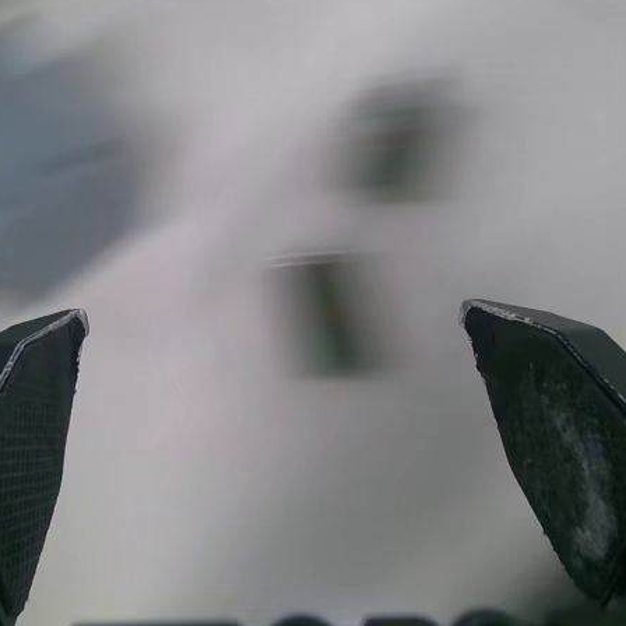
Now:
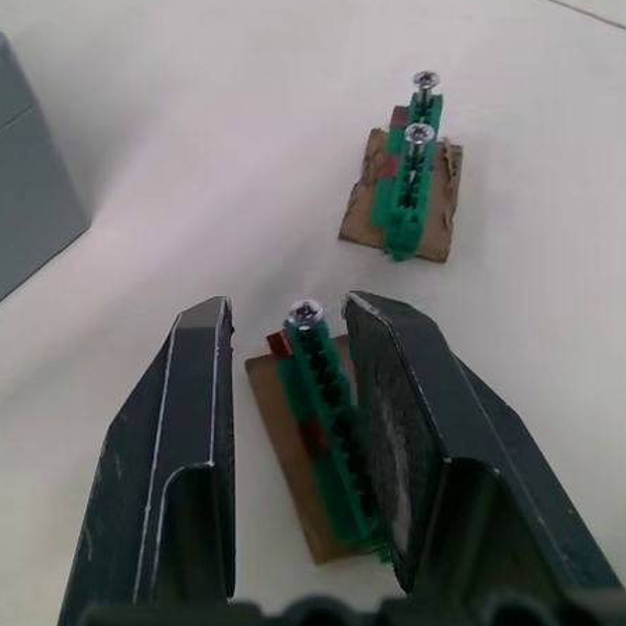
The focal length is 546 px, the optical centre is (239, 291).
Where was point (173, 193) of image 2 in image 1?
[231, 155]
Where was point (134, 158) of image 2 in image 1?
[203, 127]
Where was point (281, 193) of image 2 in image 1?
[305, 154]
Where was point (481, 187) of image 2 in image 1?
[446, 147]
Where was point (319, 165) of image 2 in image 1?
[332, 130]
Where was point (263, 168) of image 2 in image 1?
[293, 133]
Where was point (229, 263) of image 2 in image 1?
[269, 208]
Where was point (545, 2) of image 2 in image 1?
out of view
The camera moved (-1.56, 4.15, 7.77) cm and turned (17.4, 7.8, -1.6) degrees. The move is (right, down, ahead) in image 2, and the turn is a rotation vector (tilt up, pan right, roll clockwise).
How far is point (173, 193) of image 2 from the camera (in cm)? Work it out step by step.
Same point in image 1: (231, 155)
Lens distortion: small
Without the rotation = (231, 155) rotated by (-17.4, -7.8, 1.6) degrees = (158, 322)
Shift in y = 322 − 193 = 129 px
Pixels from centre = 322 − 291 = 31 px
Depth = (focal length × move down − pixels from centre × move ahead) ÷ shift = (546 × 4.15 − 31 × 7.77) ÷ 129 = (2265.9 − 240.87) ÷ 129 = 2025.03 ÷ 129 = 15.7 cm
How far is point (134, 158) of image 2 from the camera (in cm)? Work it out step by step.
Same point in image 1: (203, 127)
Lens distortion: small
Without the rotation = (203, 127) rotated by (-17.4, -7.8, 1.6) degrees = (132, 294)
Shift in y = 294 − 158 = 136 px
Pixels from centre = 294 − 291 = 3 px
Depth = (focal length × move down − pixels from centre × move ahead) ÷ shift = (546 × 4.15 − 3 × 7.77) ÷ 136 = (2265.9 − 23.31) ÷ 136 = 2242.59 ÷ 136 = 16.5 cm
